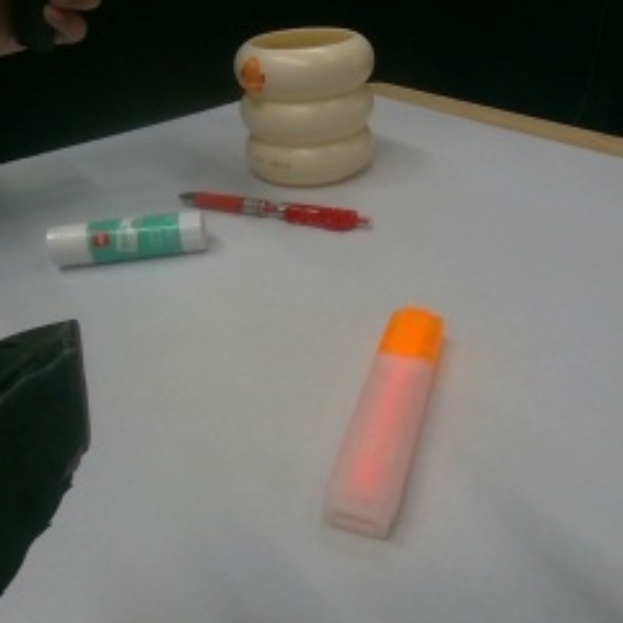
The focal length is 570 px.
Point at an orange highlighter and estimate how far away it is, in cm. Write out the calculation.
Location: (385, 419)
Edge pixels: (355, 410), (422, 430)
Size in pixels = sqrt((422 - 355)**2 + (430 - 410)**2) = 70 px
True size ~ 2.7 cm
Distance from the camera = focal length * true size / size in pixels = 570 * 2.7 / 70 = 22.0 cm
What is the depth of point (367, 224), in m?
0.377
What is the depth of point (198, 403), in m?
0.252
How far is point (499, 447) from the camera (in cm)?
22.0
